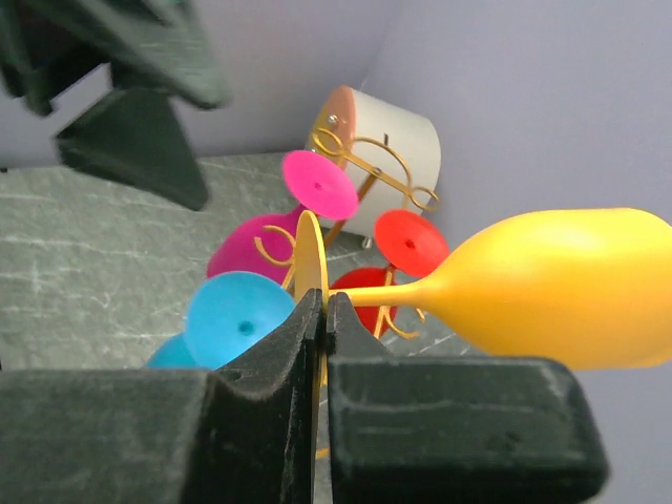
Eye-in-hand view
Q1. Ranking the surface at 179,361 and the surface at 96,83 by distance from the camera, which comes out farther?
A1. The surface at 96,83, I'd say.

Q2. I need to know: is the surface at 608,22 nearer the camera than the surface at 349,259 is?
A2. Yes.

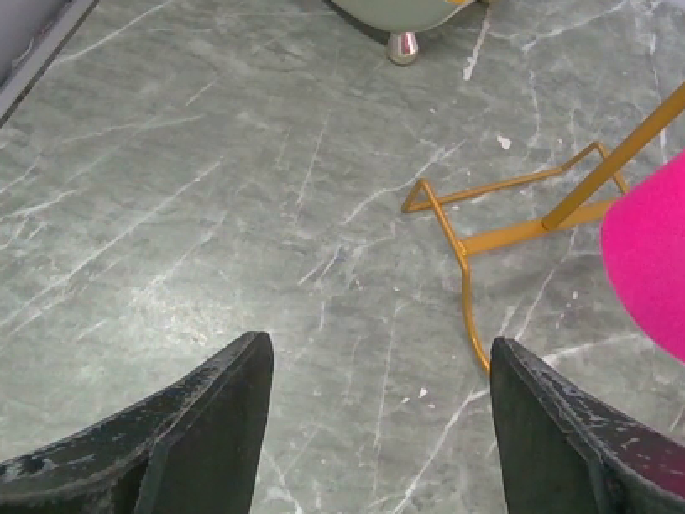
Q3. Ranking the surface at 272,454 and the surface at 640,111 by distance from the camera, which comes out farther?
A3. The surface at 640,111, I'd say.

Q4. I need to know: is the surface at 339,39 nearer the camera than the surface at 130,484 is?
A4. No.

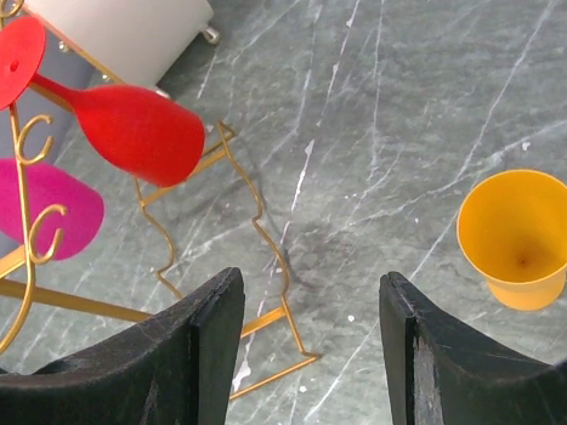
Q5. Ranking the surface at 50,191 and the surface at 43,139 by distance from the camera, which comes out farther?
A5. The surface at 43,139, I'd say.

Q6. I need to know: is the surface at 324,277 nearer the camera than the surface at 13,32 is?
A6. No.

